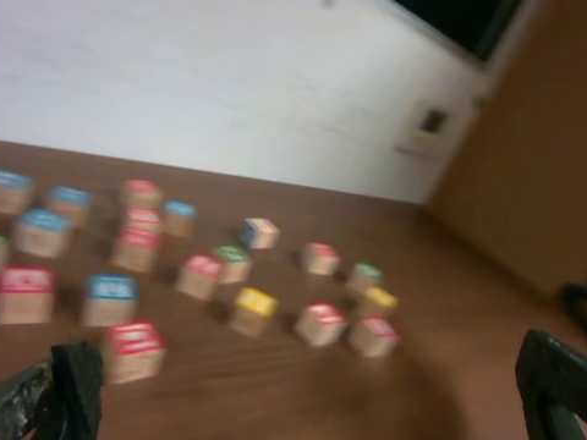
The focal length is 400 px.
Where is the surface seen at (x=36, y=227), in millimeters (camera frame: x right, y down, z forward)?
(-230, 7, 354)

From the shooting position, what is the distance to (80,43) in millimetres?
498

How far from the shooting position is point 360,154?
0.890 m

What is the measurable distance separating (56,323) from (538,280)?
94.7cm

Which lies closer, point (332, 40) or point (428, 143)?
point (332, 40)

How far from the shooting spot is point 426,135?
3.200 feet

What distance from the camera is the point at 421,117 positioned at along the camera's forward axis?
932mm

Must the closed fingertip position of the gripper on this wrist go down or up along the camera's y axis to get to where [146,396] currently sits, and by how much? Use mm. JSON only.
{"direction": "down", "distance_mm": 96}

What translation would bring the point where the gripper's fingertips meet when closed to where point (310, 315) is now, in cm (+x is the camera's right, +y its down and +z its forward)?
(1.8, 6.7, 32.1)

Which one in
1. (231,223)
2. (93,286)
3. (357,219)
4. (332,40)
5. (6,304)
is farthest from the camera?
(357,219)

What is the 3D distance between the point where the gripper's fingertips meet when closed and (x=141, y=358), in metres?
0.231

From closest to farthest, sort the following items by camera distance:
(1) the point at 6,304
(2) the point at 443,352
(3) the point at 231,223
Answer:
1. (1) the point at 6,304
2. (2) the point at 443,352
3. (3) the point at 231,223

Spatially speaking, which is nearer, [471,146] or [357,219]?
[357,219]

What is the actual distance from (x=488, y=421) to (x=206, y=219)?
41.7 centimetres

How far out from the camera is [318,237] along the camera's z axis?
654 millimetres

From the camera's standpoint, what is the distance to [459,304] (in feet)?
2.134

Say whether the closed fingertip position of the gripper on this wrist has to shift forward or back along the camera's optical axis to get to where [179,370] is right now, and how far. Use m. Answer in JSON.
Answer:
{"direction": "forward", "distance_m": 0.225}

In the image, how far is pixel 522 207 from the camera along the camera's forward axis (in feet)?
3.064

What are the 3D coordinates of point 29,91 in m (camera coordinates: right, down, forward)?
(-0.333, -0.163, 0.500)

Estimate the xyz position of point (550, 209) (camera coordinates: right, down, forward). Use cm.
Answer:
(58.2, -2.3, 88.7)

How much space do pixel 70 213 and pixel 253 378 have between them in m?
0.250

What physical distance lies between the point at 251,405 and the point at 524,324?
576 mm

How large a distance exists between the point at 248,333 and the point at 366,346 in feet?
0.448

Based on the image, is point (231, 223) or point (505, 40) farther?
point (505, 40)

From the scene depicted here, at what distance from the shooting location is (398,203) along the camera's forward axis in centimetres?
104.7

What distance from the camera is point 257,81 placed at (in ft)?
2.158

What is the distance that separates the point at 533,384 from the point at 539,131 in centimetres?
101.7
